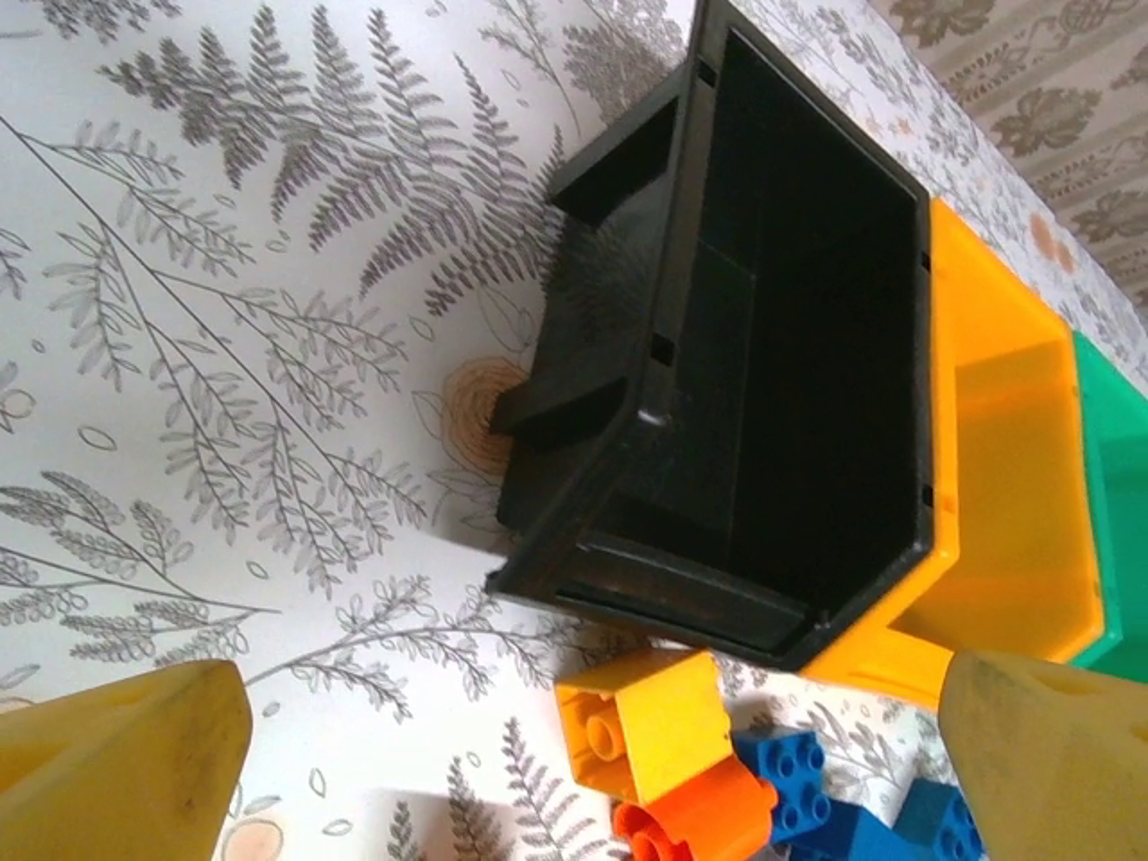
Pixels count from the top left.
Prompt: What's the actual width across the small yellow plastic brick near (643, 716)?
Response: 49 mm

Prompt: How far does the adjoining orange-yellow bin near (1007, 582) sit from the small yellow plastic brick near (643, 716)?
Response: 197 mm

Prompt: Checking: how far is the small yellow plastic brick near (643, 716) from my camera right now?
Response: 195 mm

